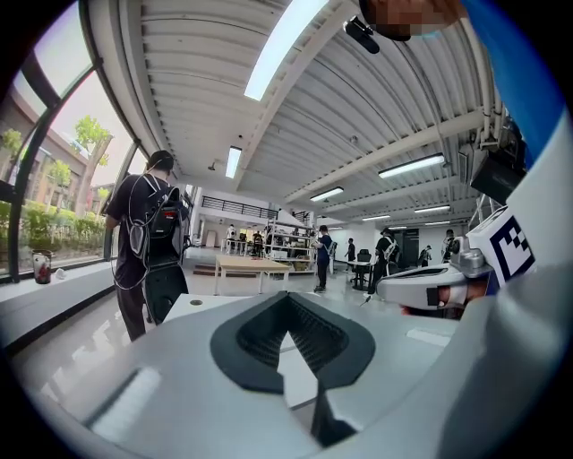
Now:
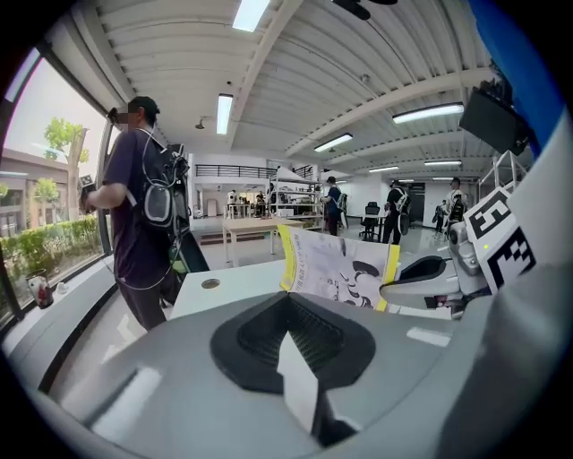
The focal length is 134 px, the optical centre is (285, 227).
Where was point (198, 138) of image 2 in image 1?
[209, 176]
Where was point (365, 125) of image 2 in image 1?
[355, 180]
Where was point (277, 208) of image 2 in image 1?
[272, 249]
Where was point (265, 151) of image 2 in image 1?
[267, 196]
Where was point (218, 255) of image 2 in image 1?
[208, 287]
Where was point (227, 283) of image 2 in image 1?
[206, 305]
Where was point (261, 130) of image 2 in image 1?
[265, 178]
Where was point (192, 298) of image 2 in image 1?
[182, 308]
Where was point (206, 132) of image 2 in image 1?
[216, 173]
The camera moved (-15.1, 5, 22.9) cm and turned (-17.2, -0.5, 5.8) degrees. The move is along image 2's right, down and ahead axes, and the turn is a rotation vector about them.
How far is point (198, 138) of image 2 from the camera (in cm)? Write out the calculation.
Same point in image 1: (209, 176)
Lens distortion: too large to triangulate
Estimated depth ≈ 297.8 cm
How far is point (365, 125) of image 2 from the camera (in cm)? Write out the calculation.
Same point in image 1: (355, 180)
Lens distortion: too large to triangulate
Estimated depth ≈ 245.7 cm
